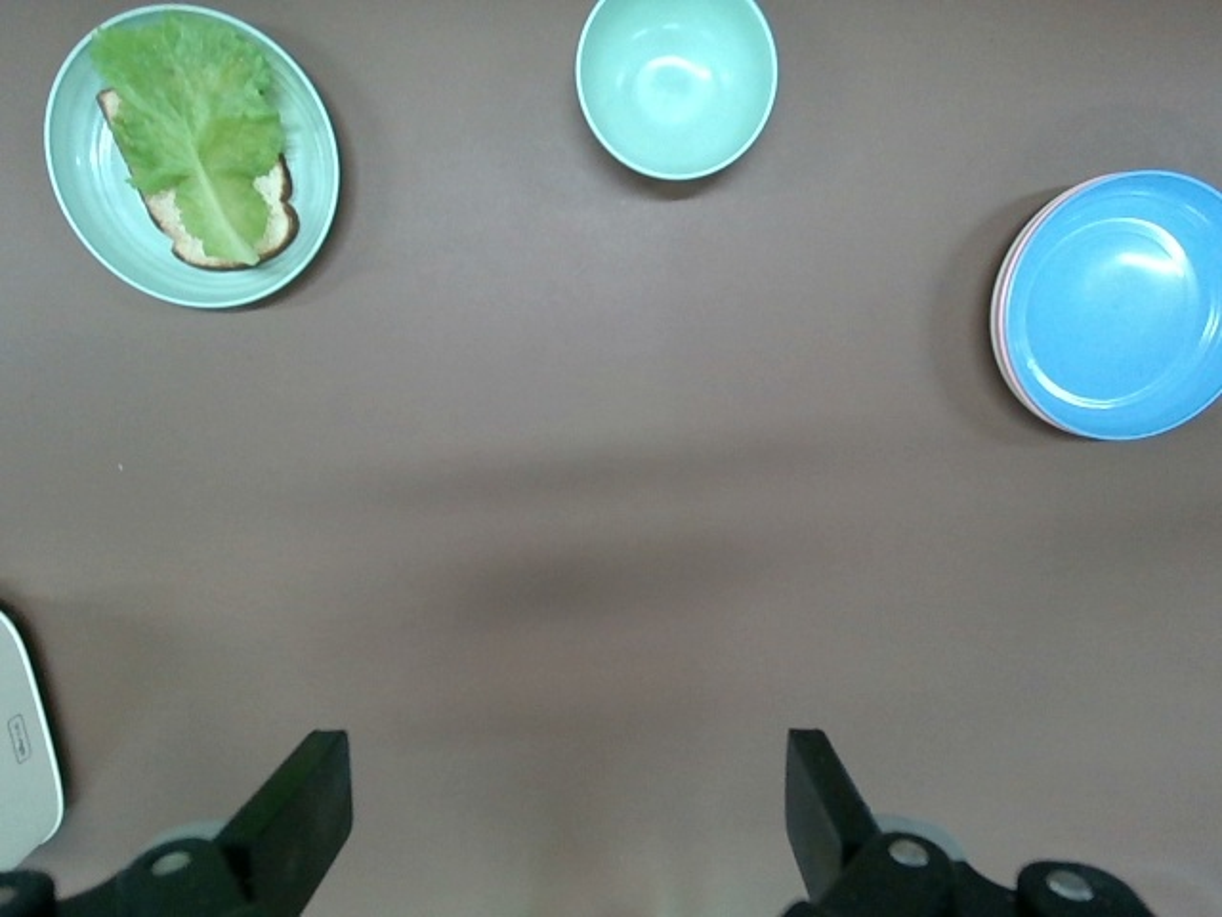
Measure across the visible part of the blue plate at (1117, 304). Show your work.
True size: about 19.8 cm
Edge pixels: (1105, 176), (1105, 440)
Size in the image = 440 - 176 = 264 px
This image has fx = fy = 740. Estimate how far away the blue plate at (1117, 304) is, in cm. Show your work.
Depth = focal length * true size / size in the image = 740 * 19.8 / 264 = 55.5 cm
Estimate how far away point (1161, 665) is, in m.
0.649
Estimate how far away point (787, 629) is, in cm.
62.8
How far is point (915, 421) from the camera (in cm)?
59.4
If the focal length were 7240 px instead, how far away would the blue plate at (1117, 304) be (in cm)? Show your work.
Depth = focal length * true size / size in the image = 7240 * 19.8 / 264 = 543.0 cm
